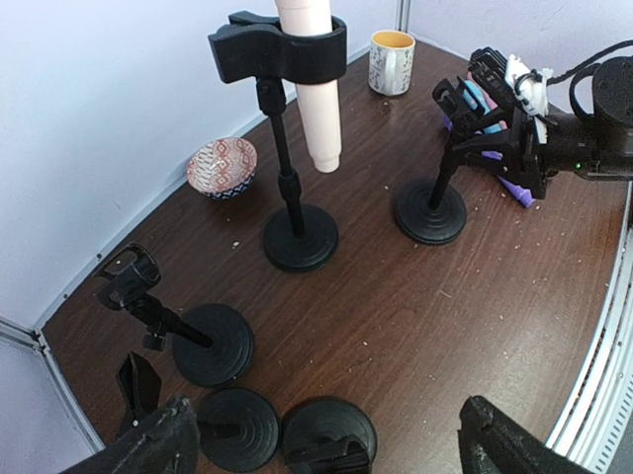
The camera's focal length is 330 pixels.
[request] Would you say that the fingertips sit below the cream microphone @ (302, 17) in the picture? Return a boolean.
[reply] true
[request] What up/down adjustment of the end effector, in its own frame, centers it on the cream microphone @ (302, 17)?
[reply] 14.7 centimeters up
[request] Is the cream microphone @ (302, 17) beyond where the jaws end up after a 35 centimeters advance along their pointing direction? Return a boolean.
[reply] false
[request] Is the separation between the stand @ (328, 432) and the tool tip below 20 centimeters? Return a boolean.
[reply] false
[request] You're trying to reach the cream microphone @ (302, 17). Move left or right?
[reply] left
